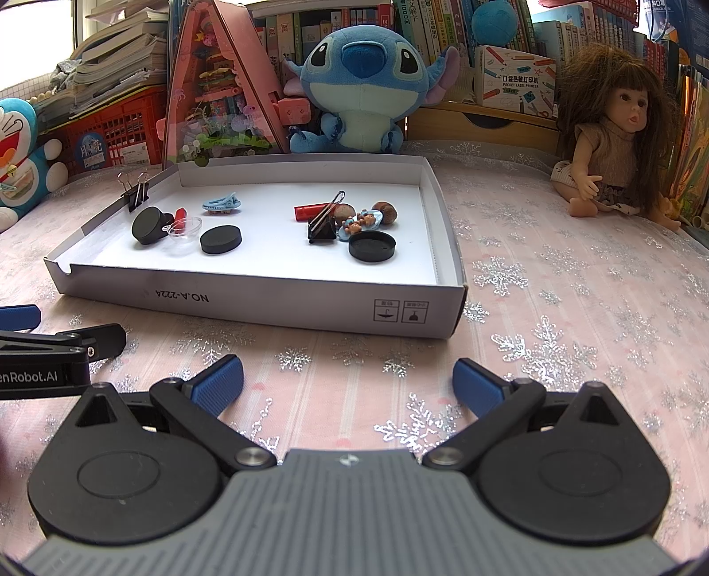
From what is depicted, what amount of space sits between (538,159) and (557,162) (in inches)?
1.47

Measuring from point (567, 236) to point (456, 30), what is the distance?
0.36m

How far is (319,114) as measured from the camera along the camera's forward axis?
362 mm

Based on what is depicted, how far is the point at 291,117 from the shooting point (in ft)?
1.18

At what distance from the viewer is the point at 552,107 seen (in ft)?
1.22

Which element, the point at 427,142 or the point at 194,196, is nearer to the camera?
the point at 194,196

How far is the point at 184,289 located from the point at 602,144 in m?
0.46

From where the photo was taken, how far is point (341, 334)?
17.1cm

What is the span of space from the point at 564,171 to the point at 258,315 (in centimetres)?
39.2

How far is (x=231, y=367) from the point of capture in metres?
0.12

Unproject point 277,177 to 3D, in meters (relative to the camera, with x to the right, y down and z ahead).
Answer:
(-0.082, -0.117, 0.349)

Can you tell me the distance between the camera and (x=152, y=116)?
15.83 inches

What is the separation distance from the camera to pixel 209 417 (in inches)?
2.66

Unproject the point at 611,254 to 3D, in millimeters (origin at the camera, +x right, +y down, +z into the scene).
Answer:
(242, -26, 236)

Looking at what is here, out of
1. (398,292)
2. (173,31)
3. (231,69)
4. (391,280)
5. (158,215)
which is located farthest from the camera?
(173,31)

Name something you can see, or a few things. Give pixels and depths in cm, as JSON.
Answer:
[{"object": "doll", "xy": [613, 132], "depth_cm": 28.4}, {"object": "pink snowflake tablecloth", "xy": [576, 310], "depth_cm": 18.3}, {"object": "blue plush", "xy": [361, 84], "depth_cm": 29.8}, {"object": "upturned black lid", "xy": [371, 247], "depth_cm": 23.2}, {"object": "shallow white cardboard tray", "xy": [265, 301], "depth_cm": 16.3}, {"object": "black binder clip", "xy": [323, 228], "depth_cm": 23.6}]

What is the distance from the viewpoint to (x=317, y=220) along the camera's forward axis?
0.25 m

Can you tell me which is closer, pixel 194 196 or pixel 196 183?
pixel 194 196
